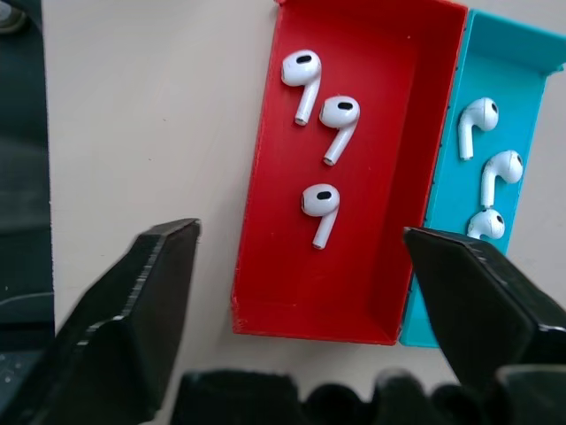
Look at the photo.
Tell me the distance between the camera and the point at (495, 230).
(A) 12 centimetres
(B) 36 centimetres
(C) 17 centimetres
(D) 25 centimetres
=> C
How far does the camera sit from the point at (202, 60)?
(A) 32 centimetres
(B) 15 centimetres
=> B
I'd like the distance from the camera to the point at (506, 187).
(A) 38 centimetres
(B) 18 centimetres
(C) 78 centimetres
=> B
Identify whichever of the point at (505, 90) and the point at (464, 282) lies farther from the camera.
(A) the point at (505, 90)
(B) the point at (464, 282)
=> A
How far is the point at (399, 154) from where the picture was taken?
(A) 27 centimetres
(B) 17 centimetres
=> B
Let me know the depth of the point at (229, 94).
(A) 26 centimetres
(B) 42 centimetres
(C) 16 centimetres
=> C
